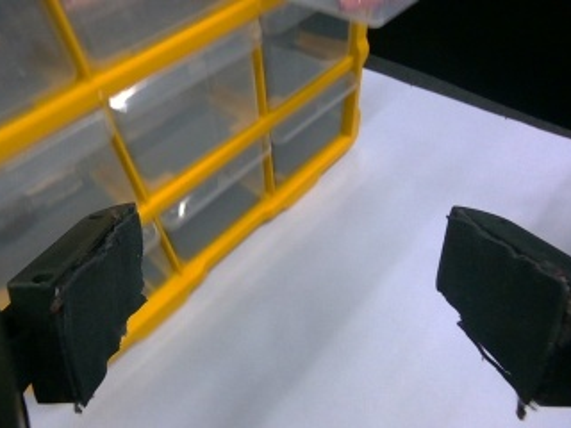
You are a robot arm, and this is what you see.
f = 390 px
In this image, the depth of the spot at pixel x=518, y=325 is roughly 77 mm.
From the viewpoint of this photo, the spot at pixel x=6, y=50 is 158 mm away.
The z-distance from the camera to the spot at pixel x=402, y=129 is 486 mm.
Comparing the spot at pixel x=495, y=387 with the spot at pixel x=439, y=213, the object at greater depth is the spot at pixel x=439, y=213.
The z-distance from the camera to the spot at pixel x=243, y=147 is 312 mm.
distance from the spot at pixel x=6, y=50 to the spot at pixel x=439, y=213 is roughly 376 mm
